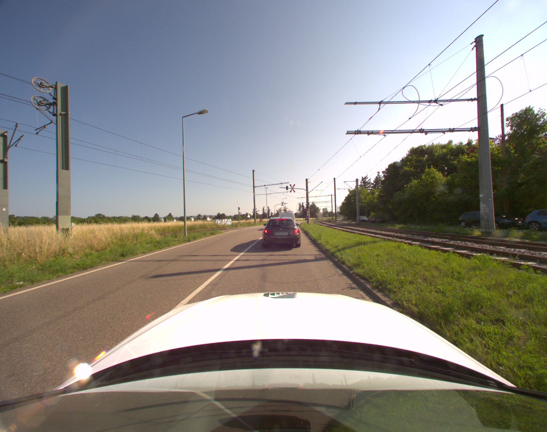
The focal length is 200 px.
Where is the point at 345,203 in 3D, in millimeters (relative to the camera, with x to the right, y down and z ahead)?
(21567, -3629, 64773)

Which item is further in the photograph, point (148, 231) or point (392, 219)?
point (392, 219)

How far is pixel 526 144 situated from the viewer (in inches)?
654

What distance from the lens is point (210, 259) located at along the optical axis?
24.1ft

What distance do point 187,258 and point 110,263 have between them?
2349 mm

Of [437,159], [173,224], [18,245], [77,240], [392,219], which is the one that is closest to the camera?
[18,245]

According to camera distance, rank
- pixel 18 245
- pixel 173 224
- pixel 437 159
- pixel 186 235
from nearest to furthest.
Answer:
pixel 18 245 → pixel 186 235 → pixel 173 224 → pixel 437 159

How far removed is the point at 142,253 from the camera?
28.0ft

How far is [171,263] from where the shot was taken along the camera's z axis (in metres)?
6.77

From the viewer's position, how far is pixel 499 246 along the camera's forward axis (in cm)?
767

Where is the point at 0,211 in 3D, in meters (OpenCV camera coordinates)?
(-17.42, -0.22, 12.87)

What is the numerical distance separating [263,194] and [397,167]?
23930 millimetres

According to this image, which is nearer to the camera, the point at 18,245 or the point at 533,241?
the point at 18,245

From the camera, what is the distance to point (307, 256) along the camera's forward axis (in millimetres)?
7681

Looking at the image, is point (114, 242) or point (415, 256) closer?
point (415, 256)

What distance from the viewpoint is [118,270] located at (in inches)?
236

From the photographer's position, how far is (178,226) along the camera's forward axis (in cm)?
2360

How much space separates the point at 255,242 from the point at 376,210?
3626 cm

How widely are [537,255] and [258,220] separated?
43.9 metres

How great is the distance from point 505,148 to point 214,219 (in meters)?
33.0

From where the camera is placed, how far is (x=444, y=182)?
911 inches

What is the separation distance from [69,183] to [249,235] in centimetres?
1022

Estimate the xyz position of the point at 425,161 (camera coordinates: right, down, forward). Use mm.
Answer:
(23143, -8191, 32026)
